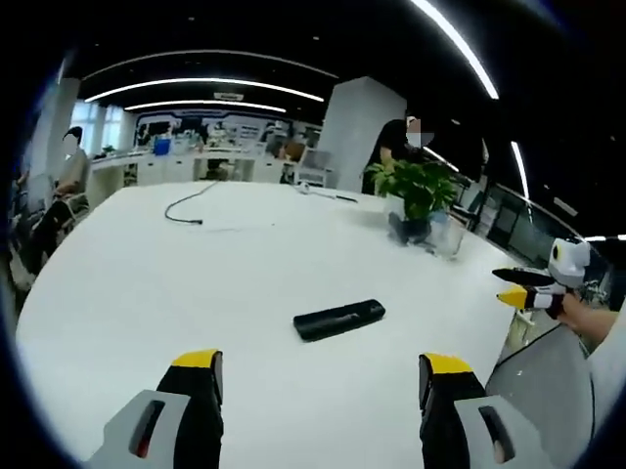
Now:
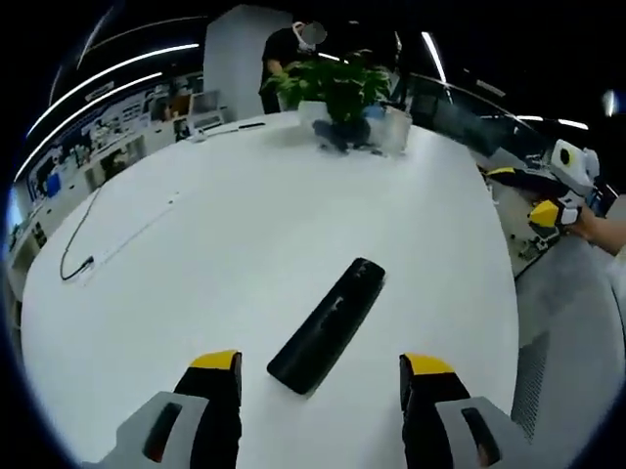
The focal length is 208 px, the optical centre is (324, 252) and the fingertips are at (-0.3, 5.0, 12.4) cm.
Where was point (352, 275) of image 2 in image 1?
[367, 306]
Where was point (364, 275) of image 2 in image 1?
[374, 310]
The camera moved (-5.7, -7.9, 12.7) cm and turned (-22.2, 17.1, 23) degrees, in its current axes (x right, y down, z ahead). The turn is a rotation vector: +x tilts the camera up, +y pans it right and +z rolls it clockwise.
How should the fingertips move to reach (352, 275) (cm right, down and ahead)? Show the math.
In image 1: (367, 306)
Lens distortion: small
With the camera's turn undone = (367, 306) rotated by (22.2, -17.1, -23) degrees = (306, 217)
Disparity in y = 217 − 275 = -58 px
Pixels from centre = 217 − 252 = -35 px
Depth = (focal length × move down − pixels from centre × move ahead) / disparity = (208 × (-7.9) − (-35) × 12.7) / (-58) = (-1643.2 − (-444.5)) / (-58) = -1198.7 / (-58) = 20.7 cm
Right of the camera = (x − centre x) × depth / focal length = (352 − 324) × 20.7 / 208 = 2.8 cm
Down from the camera = (y − centre y) × depth / focal length = (275 − 252) × 20.7 / 208 = 2.3 cm
From the fingertips = (right, down, depth) − fingertips = (2.8, 2.3, 20.7) − (-0.3, 5.0, 12.4) = (3.1, -2.7, 8.3) cm
Would the fingertips close on that exact spot? no
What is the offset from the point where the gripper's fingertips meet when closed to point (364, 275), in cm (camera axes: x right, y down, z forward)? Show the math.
In image 1: (374, 310)
Lens distortion: small
With the camera's turn undone = (374, 310) rotated by (22.2, -17.1, -23) degrees = (313, 218)
Disparity in y = 218 − 275 = -57 px
Pixels from centre = 218 − 252 = -34 px
Depth = (focal length × move down − pixels from centre × move ahead) / disparity = (208 × (-7.9) − (-34) × 12.7) / (-57) = (-1643.2 − (-431.8)) / (-57) = -1211.4 / (-57) = 21.3 cm
Right of the camera = (x − centre x) × depth / focal length = (364 − 324) × 21.3 / 208 = 4.1 cm
Down from the camera = (y − centre y) × depth / focal length = (275 − 252) × 21.3 / 208 = 2.4 cm
From the fingertips = (right, down, depth) − fingertips = (4.1, 2.4, 21.3) − (-0.3, 5.0, 12.4) = (4.4, -2.6, 8.9) cm
Would the fingertips close on that exact spot? no
